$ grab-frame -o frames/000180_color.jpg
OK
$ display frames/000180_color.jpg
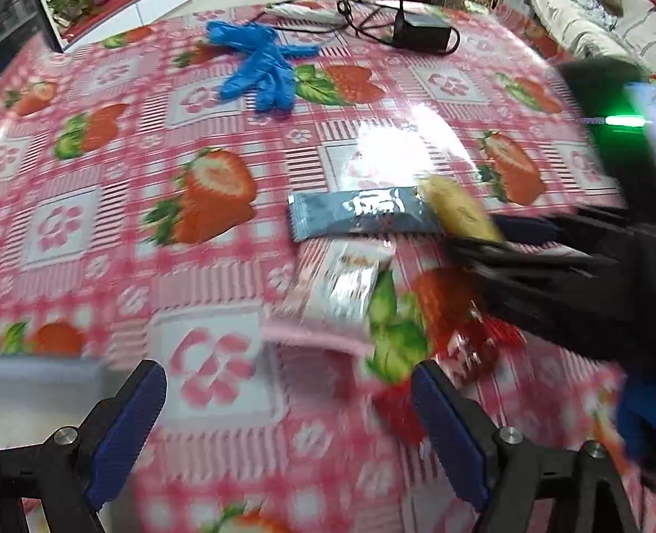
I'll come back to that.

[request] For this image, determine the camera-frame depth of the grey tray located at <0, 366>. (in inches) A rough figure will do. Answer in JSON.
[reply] {"result_in": 5}
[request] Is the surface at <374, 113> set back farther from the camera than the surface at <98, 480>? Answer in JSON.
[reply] {"result": true}
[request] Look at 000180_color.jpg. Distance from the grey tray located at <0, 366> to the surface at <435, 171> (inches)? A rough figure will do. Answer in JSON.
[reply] {"result_in": 13}
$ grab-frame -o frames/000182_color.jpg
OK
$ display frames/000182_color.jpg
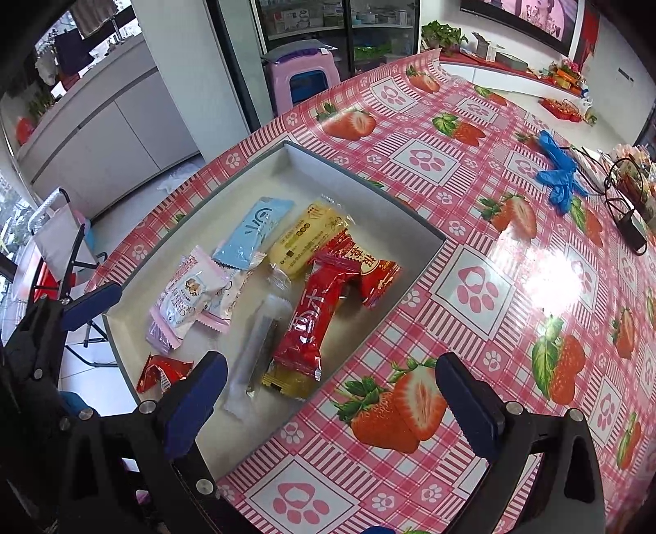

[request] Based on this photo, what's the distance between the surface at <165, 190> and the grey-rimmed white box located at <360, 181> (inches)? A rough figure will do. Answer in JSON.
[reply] {"result_in": 52}
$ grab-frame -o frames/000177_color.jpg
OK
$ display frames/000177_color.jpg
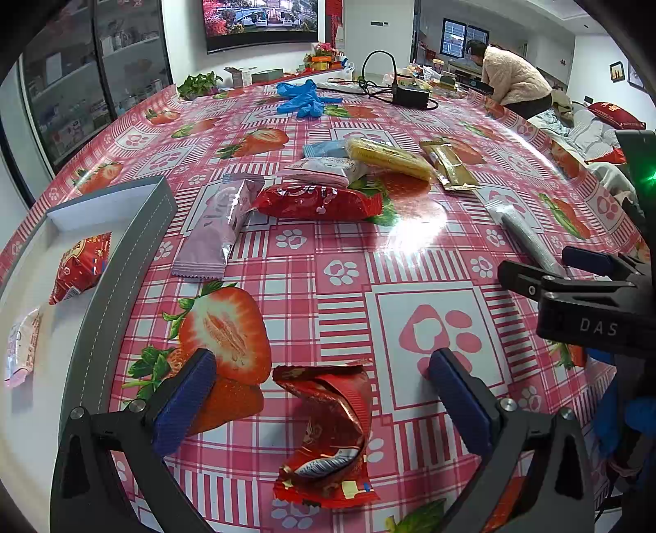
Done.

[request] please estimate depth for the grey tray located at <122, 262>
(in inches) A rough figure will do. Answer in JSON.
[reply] {"result_in": 4}
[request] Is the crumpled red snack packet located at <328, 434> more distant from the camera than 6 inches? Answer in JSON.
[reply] {"result": false}
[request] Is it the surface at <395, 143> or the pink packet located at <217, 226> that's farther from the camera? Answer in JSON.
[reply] {"result": "surface at <395, 143>"}
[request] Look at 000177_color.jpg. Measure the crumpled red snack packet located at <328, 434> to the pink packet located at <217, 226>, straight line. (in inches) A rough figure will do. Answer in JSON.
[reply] {"result_in": 5}
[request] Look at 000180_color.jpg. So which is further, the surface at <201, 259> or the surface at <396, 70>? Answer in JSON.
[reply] {"result": "surface at <396, 70>"}
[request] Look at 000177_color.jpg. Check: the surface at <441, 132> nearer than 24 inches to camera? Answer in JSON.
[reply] {"result": true}
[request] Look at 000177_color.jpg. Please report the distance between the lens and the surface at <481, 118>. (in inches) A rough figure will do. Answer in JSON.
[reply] {"result_in": 15}
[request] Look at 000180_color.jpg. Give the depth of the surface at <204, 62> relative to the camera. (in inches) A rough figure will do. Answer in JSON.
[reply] {"result_in": 12}
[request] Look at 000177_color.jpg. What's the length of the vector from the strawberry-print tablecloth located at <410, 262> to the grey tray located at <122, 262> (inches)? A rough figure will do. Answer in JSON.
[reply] {"result_in": 7}
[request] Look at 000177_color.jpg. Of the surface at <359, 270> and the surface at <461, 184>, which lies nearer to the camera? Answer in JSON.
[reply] {"result": "surface at <359, 270>"}
